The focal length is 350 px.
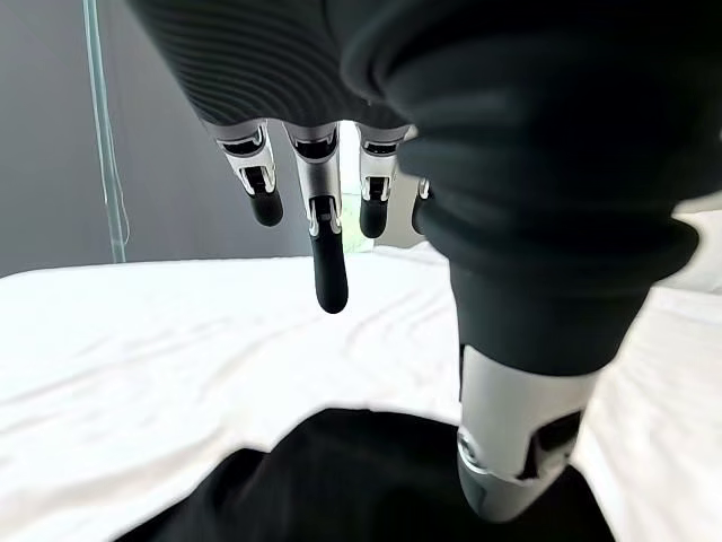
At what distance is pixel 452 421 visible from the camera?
25.1cm

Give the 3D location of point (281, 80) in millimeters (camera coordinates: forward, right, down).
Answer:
(75, -18, -45)

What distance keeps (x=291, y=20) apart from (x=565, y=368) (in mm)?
76

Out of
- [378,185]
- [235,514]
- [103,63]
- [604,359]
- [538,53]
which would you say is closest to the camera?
[538,53]

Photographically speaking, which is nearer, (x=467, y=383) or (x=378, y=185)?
(x=467, y=383)

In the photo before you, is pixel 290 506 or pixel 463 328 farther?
pixel 290 506

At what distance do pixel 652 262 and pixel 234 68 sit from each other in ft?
0.280

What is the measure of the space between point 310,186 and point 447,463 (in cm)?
13.5

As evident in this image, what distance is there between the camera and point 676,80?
0.044 metres

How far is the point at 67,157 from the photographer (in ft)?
3.094

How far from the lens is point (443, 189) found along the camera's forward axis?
2.40 inches

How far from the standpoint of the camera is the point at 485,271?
0.058 meters

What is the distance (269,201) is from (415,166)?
0.363 ft

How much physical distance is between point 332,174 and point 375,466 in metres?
0.130

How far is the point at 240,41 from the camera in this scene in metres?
0.066

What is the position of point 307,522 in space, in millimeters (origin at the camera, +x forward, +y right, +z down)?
(133, -23, 86)

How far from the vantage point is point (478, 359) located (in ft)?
0.225

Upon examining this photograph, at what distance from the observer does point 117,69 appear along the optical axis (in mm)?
964

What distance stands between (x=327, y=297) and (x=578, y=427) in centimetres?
12.0

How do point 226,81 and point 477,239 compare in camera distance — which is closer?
point 477,239

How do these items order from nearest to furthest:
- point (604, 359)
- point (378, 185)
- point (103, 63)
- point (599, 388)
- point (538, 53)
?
1. point (538, 53)
2. point (604, 359)
3. point (378, 185)
4. point (599, 388)
5. point (103, 63)

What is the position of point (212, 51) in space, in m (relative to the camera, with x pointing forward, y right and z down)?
(0.070, -0.031, -0.047)

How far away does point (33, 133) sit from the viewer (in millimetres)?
904
